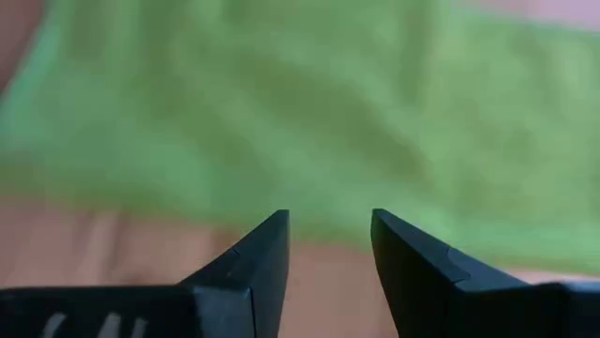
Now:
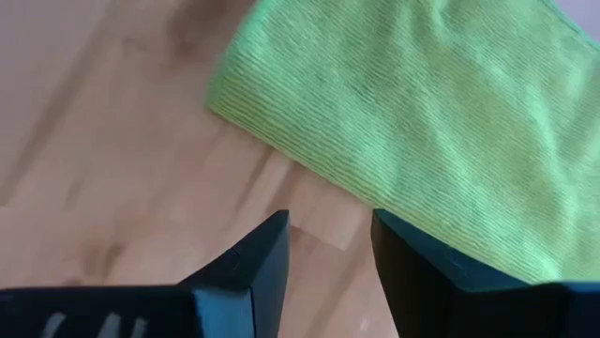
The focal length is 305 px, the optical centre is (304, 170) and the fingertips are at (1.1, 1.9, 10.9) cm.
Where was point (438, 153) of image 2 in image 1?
[256, 148]
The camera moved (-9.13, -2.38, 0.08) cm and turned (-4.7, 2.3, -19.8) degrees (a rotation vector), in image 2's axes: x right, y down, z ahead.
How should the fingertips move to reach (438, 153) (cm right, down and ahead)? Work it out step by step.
Match in image 1: (256, 148)
Lens distortion: small
With the camera's turn undone = (256, 148) rotated by (4.7, -2.3, 19.8) degrees = (258, 105)
Parallax in x = 258 − 438 = -180 px
Pixels from centre = 258 − 304 = -46 px
Depth = (focal length × move right − pixels from centre × move ahead) ÷ parallax = (305 × (-9.13) − (-46) × 0.08) ÷ (-180) = (-2784.65 − (-3.68)) ÷ (-180) = -2780.97 ÷ (-180) = 15.4 cm
Right of the camera = (x − centre x) × depth ÷ focal length = (438 − 304) × 15.4 ÷ 305 = 6.8 cm
Down from the camera = (y − centre y) × depth ÷ focal length = (153 − 170) × 15.4 ÷ 305 = -0.9 cm
From the fingertips = (right, down, depth) − fingertips = (6.8, -0.9, 15.4) − (1.1, 1.9, 10.9) = (5.7, -2.8, 4.5) cm
Would the fingertips close on that exact spot? no
